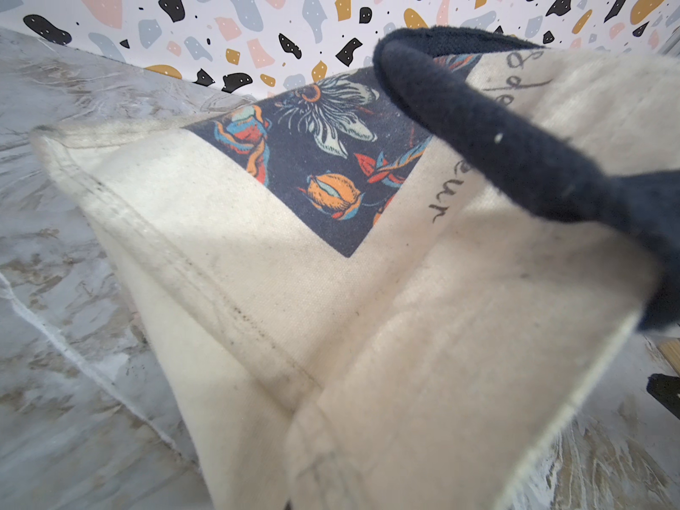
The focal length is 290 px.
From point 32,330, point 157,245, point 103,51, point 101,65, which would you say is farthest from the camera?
point 103,51

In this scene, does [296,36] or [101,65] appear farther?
[296,36]

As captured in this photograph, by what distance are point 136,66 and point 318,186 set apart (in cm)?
44.4

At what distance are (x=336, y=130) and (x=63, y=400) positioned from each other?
22.1cm

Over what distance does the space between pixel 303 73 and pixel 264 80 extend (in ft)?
0.226

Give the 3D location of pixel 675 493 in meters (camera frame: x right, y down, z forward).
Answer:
(0.358, 0.237, 0.296)

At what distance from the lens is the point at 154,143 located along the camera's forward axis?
13.2cm

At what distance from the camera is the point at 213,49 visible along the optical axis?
0.462 meters

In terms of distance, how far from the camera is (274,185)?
136 millimetres

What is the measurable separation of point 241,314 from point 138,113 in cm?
37.6

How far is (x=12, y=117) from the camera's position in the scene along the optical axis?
28.8 cm

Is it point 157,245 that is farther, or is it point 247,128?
point 247,128

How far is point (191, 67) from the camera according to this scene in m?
0.471

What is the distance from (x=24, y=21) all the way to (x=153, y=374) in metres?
0.511

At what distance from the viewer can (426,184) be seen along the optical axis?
0.429 ft

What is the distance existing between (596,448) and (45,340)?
1.619ft

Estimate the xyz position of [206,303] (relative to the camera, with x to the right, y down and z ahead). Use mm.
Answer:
(-48, 17, 103)

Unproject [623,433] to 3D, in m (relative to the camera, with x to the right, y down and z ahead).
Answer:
(0.324, 0.191, 0.320)

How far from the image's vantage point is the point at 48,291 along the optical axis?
0.204 metres

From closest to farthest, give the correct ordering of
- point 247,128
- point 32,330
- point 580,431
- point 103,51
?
1. point 247,128
2. point 32,330
3. point 580,431
4. point 103,51

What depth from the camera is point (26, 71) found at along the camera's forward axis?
333mm

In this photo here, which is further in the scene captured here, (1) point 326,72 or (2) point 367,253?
(1) point 326,72

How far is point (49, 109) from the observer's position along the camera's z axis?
0.313m
